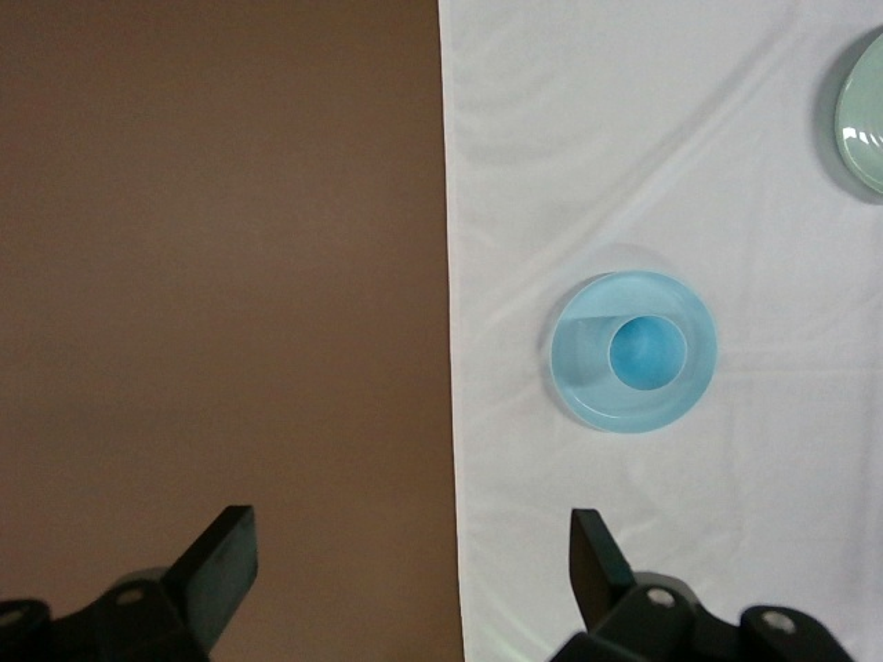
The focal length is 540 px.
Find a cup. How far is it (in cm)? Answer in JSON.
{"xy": [647, 352], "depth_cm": 59.1}
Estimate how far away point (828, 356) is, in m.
0.603
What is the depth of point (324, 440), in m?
0.630
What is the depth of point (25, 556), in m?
0.661
